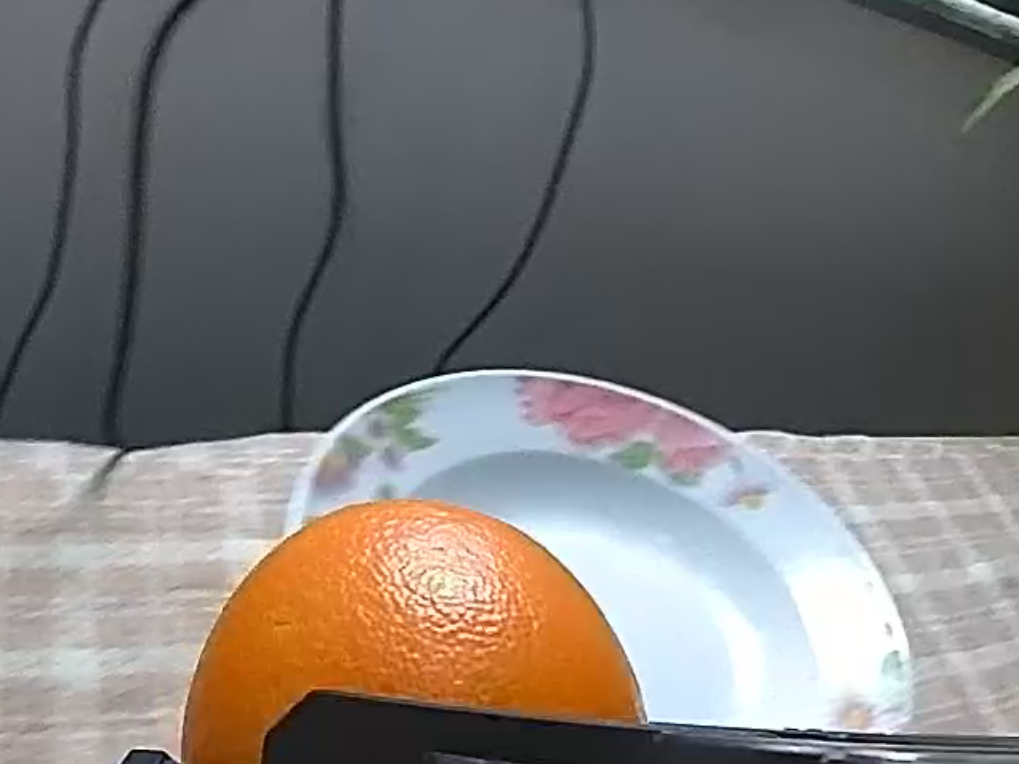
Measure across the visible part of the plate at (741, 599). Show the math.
Actual size ≈ 17.8 cm
Opposite edges: (366, 405), (910, 690)
Apparent size = √((910 - 366)² + (690 - 405)²) = 614 px
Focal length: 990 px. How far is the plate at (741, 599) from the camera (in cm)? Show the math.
Depth = focal length × actual size / apparent size = 990 × 17.8 / 614 = 28.7 cm
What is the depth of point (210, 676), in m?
0.120
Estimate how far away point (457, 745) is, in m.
0.087
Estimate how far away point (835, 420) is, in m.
0.604
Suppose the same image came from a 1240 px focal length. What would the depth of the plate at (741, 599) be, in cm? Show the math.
Depth = focal length × actual size / apparent size = 1240 × 17.8 / 614 = 35.9 cm
